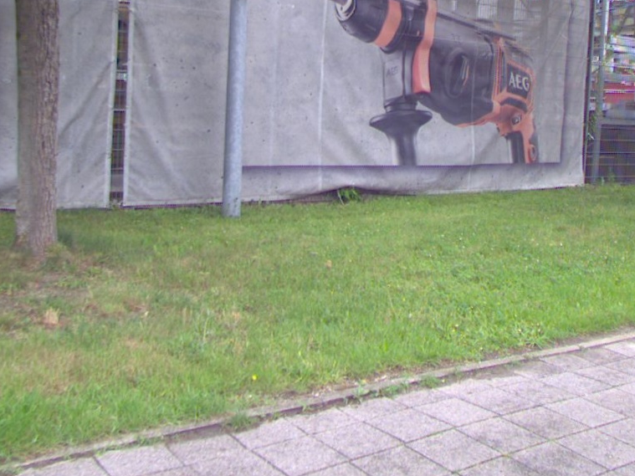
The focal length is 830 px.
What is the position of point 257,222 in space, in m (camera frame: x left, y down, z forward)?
(0.62, -0.17, 8.63)

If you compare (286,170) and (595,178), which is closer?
(286,170)

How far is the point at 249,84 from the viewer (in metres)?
9.57

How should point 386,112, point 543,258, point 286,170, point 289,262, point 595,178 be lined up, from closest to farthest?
point 289,262
point 543,258
point 286,170
point 386,112
point 595,178

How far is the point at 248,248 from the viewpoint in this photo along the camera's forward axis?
718 centimetres

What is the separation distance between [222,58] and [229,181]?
1.44 metres

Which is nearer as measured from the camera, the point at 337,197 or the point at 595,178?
the point at 337,197

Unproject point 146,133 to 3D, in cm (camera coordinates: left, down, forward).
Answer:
(184, -109, 891)

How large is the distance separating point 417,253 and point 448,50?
4838 millimetres

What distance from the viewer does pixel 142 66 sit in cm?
874

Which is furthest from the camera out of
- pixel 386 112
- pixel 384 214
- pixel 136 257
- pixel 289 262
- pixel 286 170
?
pixel 386 112

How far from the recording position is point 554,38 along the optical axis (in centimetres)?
1248

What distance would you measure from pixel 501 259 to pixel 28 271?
382cm

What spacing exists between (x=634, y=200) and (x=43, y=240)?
25.6 ft

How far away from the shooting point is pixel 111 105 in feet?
32.5

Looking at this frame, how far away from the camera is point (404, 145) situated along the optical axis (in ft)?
36.2

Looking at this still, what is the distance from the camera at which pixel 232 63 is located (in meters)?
8.65

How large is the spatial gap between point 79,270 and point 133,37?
3.53m

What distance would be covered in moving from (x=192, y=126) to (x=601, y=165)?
7881mm

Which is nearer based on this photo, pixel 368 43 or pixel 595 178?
pixel 368 43

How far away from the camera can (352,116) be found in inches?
412

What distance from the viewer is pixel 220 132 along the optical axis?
9.41 m

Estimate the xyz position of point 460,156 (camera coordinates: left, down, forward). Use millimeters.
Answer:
(-2025, -1120, 11643)
